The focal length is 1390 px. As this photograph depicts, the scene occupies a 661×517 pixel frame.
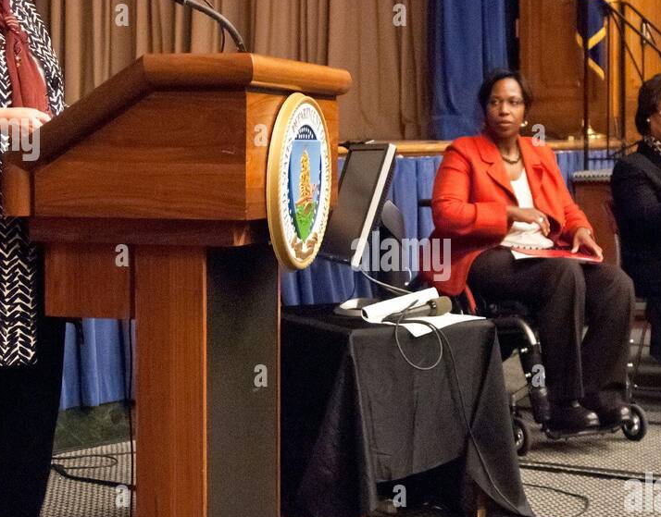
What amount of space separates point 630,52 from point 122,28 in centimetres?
275

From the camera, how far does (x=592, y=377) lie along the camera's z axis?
179 inches

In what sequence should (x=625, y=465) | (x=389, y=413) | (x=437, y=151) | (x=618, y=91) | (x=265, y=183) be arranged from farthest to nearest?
(x=618, y=91) → (x=437, y=151) → (x=625, y=465) → (x=389, y=413) → (x=265, y=183)

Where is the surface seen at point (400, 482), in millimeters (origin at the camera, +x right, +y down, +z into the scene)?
(187, 601, 3712)

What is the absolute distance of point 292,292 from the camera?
5165 millimetres

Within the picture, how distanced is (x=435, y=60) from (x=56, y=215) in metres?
5.36

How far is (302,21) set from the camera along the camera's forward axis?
25.2ft

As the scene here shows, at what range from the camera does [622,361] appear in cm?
455

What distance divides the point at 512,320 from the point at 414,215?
143 centimetres

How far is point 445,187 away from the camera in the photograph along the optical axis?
467 centimetres

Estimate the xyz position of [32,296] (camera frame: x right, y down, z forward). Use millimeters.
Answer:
(-572, 74, 2707)

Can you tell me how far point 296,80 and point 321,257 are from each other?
1335 mm

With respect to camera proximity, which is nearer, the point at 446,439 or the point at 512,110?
the point at 446,439

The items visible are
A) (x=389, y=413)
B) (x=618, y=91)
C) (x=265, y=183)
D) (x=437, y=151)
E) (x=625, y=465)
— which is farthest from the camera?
(x=618, y=91)

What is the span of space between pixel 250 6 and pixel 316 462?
4.67 meters

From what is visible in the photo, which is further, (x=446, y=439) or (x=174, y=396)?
(x=446, y=439)

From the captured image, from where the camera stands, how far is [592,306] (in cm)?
461

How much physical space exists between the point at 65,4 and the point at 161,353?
503 centimetres

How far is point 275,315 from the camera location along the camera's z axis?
9.21 ft

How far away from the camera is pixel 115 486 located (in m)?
3.97

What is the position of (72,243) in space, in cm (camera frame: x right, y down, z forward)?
(-47, -3, 256)

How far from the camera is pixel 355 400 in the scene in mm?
3293

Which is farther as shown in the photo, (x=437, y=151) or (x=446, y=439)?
(x=437, y=151)
